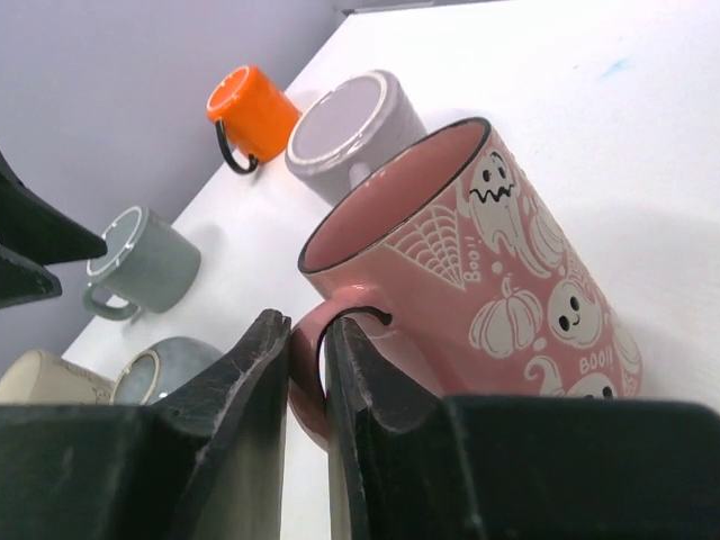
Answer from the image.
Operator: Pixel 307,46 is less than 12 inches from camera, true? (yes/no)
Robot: no
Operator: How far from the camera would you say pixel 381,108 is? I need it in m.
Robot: 0.327 metres
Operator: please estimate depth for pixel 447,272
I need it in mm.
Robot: 150 millimetres
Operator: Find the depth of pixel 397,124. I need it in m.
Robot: 0.334 metres
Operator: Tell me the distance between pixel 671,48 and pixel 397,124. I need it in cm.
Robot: 17.8 centimetres
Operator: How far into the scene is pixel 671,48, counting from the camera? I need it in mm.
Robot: 324 millimetres
